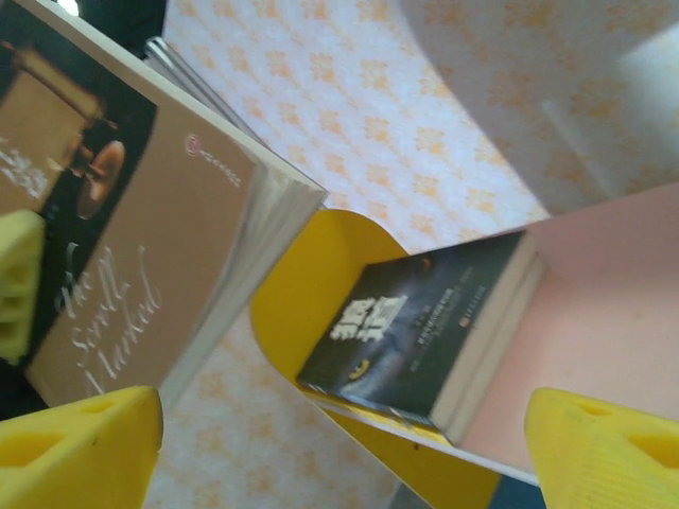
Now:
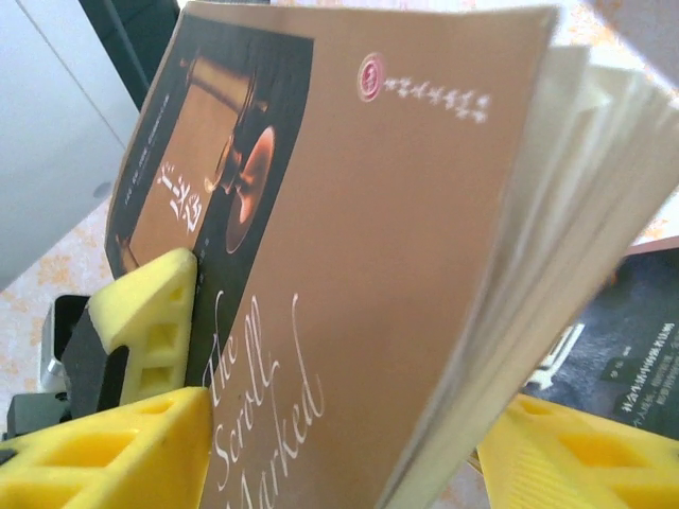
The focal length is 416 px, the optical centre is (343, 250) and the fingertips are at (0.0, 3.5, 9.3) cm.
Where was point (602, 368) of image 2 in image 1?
[412, 321]
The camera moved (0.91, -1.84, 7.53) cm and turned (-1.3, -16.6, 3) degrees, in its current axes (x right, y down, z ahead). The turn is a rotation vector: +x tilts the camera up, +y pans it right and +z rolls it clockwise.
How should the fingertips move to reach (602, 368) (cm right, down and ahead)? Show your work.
In image 1: (412, 321)
Lens distortion: small
Corrected for the turn = (412, 321) rotated by (1.3, 16.6, -3) degrees = (549, 310)
Parallax in y = 310 − 368 = -58 px
Pixels from centre = 310 − 250 = 60 px
Depth = (focal length × move down − pixels from centre × move ahead) ÷ parallax = (416 × (-1.84) − 60 × 7.53) ÷ (-58) = (-765.44 − 451.8) ÷ (-58) = -1217.24 ÷ (-58) = 21.0 cm
Right of the camera = (x − centre x) × depth ÷ focal length = (602 − 343) × 21.0 ÷ 416 = 13.1 cm
Down from the camera = (y − centre y) × depth ÷ focal length = (368 − 250) × 21.0 ÷ 416 = 6.0 cm
Offset = (right, down, depth) − fingertips = (13.1, 6.0, 21.0) − (0.0, 3.5, 9.3) = (13.1, 2.5, 11.7) cm
Is that point where the fingertips would close? no
